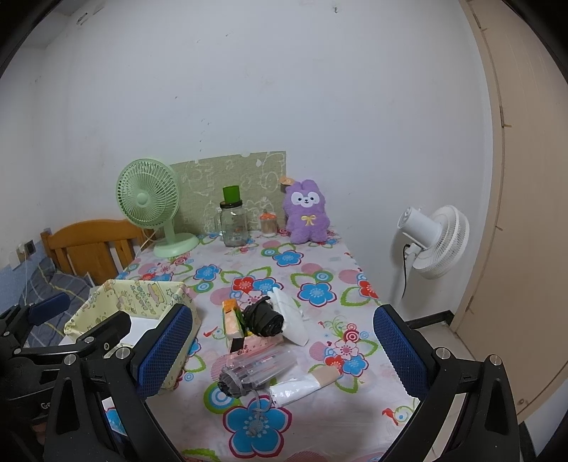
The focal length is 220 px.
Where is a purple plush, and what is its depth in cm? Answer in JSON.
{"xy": [304, 203], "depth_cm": 68.6}
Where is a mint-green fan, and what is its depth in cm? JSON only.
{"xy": [146, 185], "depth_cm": 51.5}
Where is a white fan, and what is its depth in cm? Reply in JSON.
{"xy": [440, 236], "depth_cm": 62.1}
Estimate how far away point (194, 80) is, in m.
0.58
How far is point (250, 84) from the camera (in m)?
0.61
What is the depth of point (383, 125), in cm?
67.5
